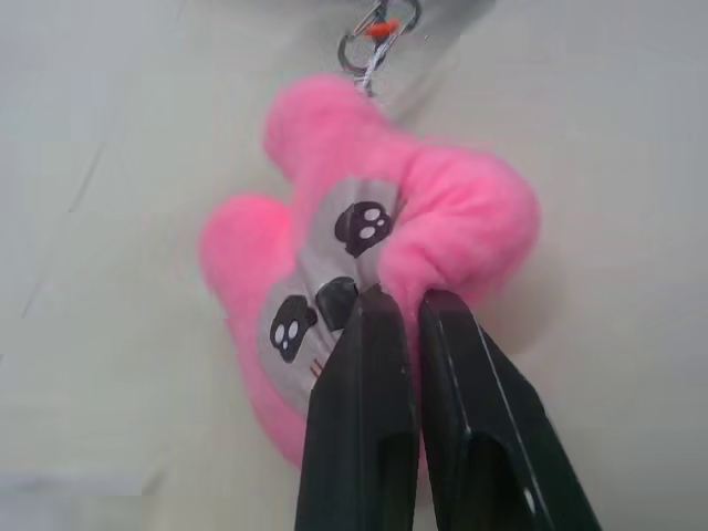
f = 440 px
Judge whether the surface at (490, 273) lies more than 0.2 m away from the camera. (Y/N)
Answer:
N
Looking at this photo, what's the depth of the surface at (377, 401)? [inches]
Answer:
2.5
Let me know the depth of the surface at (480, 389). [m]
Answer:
0.064
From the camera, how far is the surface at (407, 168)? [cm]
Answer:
10.8
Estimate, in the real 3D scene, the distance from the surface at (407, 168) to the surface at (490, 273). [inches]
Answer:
1.4
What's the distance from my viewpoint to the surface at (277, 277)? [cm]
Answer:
12.4
